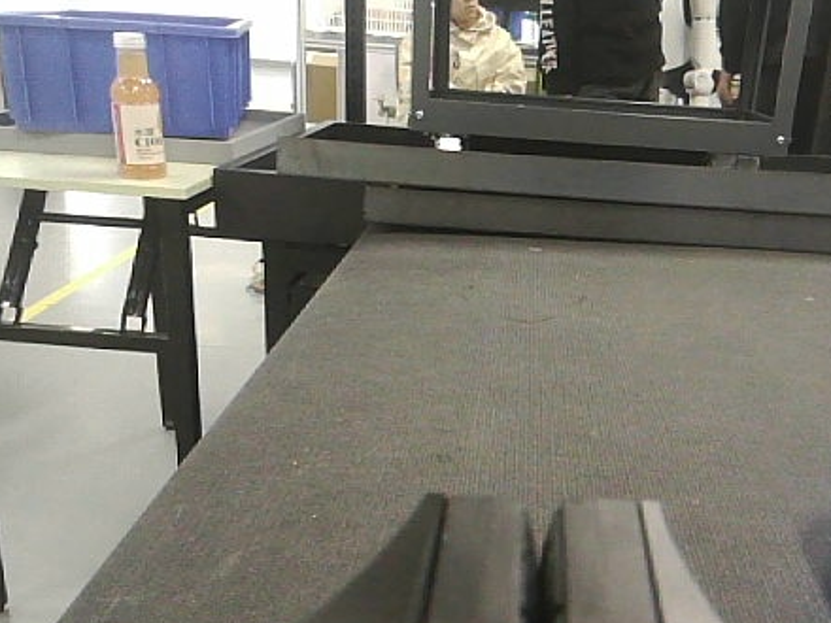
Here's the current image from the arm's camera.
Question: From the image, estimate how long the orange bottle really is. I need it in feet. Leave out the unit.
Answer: 0.6

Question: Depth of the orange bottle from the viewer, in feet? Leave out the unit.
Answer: 4.2

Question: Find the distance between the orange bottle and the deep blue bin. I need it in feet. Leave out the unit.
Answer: 0.4

